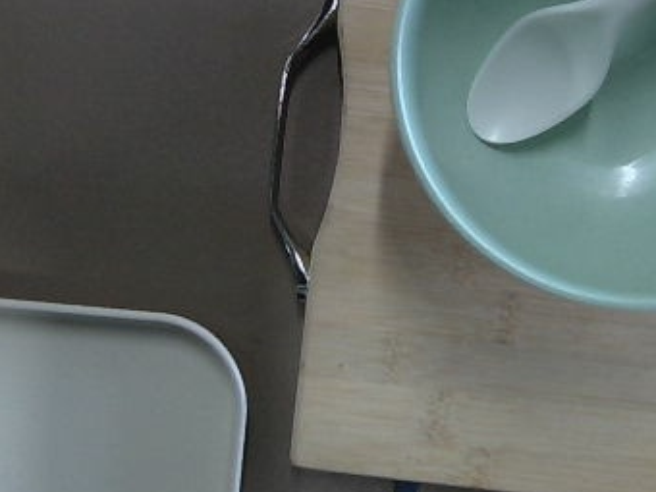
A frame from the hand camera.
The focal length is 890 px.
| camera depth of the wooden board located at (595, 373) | 32 cm. |
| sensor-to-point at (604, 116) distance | 29 cm. |
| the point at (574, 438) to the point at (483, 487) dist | 4 cm. |
